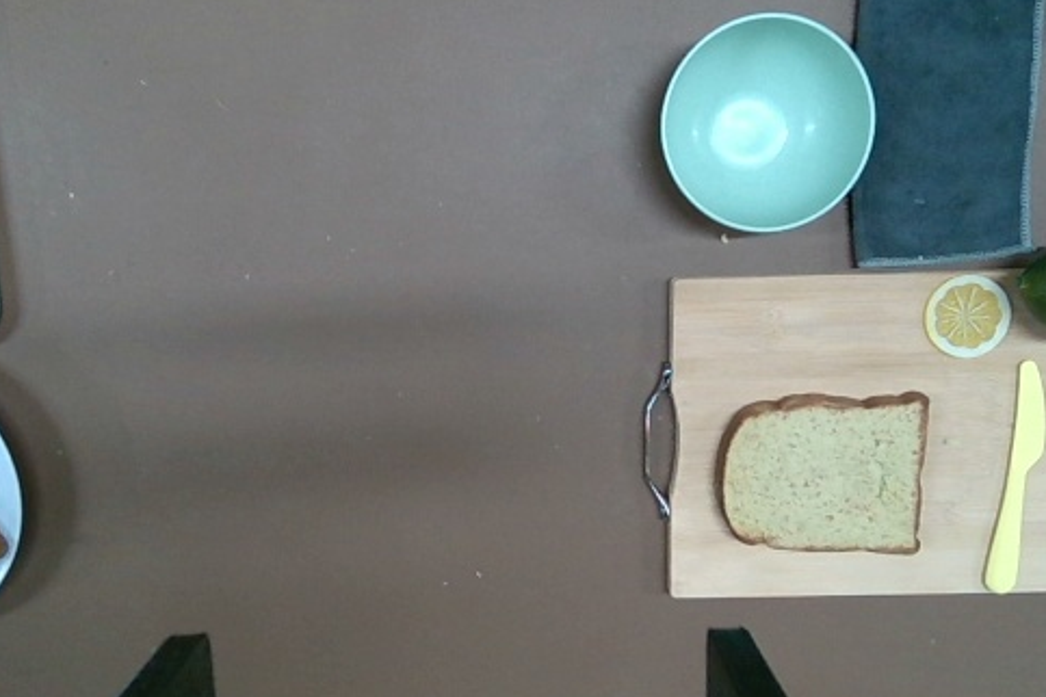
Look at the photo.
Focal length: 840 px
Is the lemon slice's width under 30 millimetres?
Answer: no
